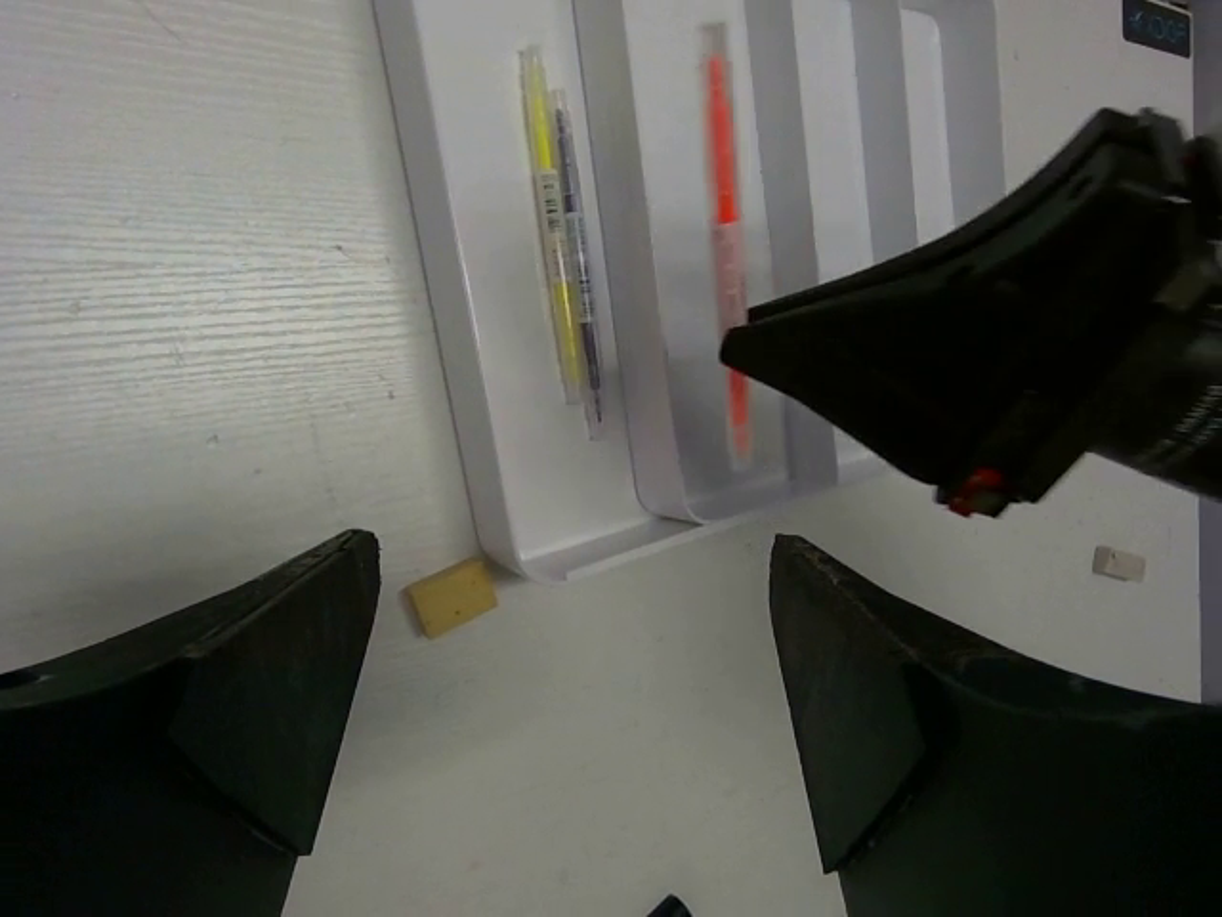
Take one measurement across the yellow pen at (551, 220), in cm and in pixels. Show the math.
Real span: about 15.3 cm
Endpoints: (530, 48), (574, 401)
Span in pixels = sqrt((574 - 530)^2 + (401 - 48)^2) = 356 px
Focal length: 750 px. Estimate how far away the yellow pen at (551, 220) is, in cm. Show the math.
Depth = focal length * real span / span in pixels = 750 * 15.3 / 356 = 32.2 cm
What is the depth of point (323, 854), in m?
0.299
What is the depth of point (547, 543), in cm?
34.1
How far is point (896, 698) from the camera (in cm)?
8.5
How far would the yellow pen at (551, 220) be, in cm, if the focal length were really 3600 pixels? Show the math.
Depth = focal length * real span / span in pixels = 3600 * 15.3 / 356 = 154.7 cm
